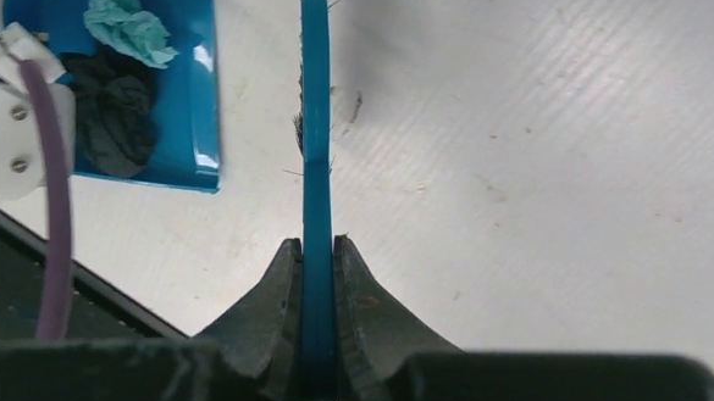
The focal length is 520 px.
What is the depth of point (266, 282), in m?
0.10
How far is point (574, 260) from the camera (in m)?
0.28
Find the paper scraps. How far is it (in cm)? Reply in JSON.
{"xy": [126, 23], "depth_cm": 27.5}
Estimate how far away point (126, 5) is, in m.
0.28
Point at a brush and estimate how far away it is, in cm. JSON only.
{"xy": [315, 109], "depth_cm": 12.3}
